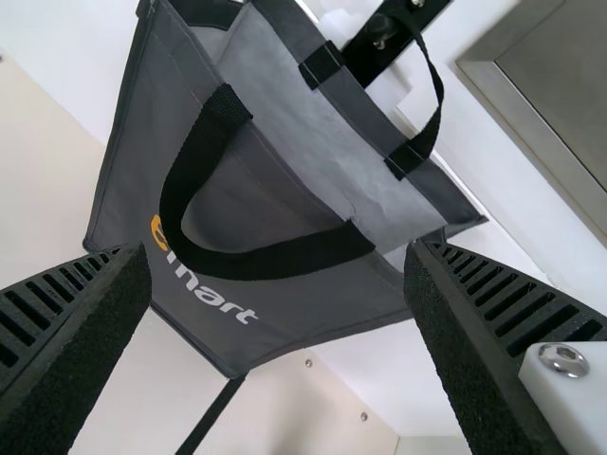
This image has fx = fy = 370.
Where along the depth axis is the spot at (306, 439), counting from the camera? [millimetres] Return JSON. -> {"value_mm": 576}
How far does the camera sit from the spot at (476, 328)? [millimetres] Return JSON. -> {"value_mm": 75}
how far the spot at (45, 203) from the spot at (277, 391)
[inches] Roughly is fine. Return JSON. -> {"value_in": 17}
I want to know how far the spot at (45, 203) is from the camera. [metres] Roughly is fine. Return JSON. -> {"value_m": 0.51}
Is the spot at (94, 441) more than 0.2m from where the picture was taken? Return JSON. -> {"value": true}
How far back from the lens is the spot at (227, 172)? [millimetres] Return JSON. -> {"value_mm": 257}
